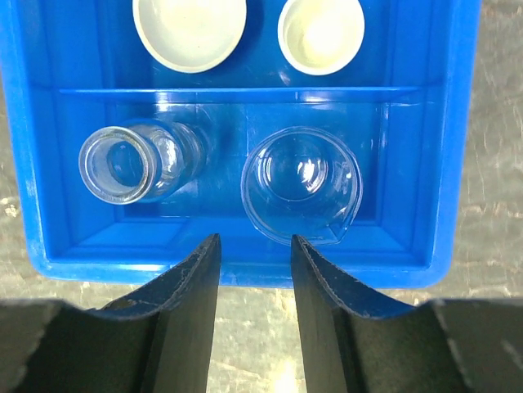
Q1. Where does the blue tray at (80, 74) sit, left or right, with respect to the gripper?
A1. Going by the photo, left.

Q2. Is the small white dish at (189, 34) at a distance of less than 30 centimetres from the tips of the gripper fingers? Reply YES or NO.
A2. YES

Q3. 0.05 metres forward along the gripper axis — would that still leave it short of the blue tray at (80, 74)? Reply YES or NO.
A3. YES

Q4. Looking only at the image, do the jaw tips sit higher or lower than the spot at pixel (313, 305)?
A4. The jaw tips are higher in the image.

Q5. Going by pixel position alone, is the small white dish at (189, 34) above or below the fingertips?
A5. The small white dish at (189, 34) appears above the fingertips in the image.

